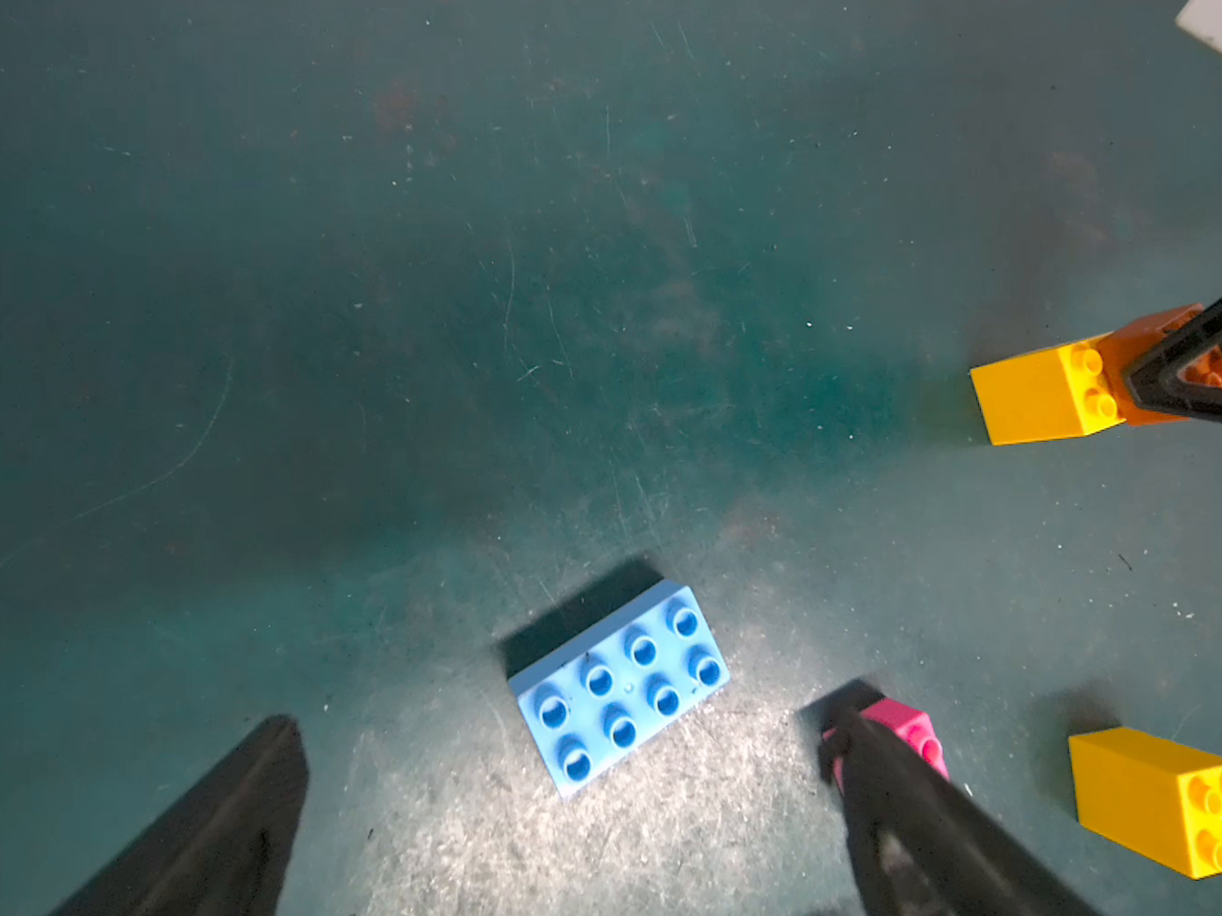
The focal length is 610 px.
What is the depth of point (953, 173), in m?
0.27
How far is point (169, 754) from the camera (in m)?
0.17
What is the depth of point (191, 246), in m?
0.19
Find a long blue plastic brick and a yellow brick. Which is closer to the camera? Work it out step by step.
Long blue plastic brick: pixel (617, 685), depth: about 17.9 cm
Yellow brick: pixel (1163, 797), depth: about 21.3 cm
Comparison: 17.9 < 21.3
Closer to the camera: long blue plastic brick
